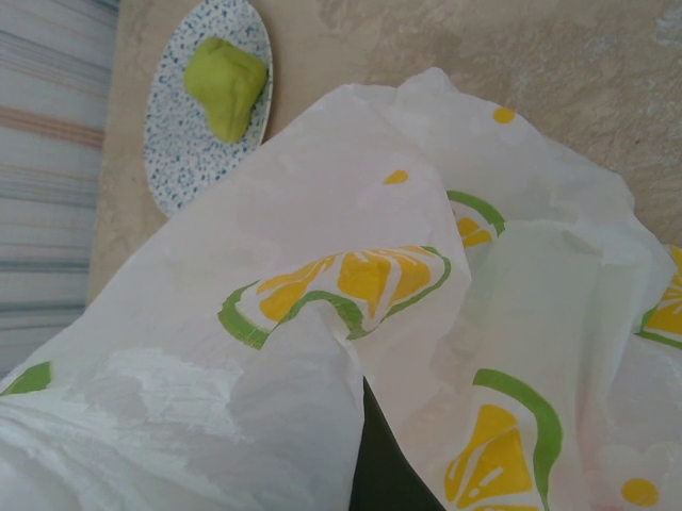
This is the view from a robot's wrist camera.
For grasp planning: is the width of the pear at (224,80) less than 5 cm?
a. No b. Yes
Answer:
a
what move in the camera's directions, left/right, up/down and forward/back, gets the plate at (176,149) to where the pear at (224,80) is?
a. left by 10 cm, down by 2 cm, back by 15 cm b. right by 10 cm, down by 2 cm, back by 15 cm c. right by 10 cm, up by 2 cm, back by 15 cm d. left by 10 cm, up by 2 cm, back by 15 cm
Answer:
c
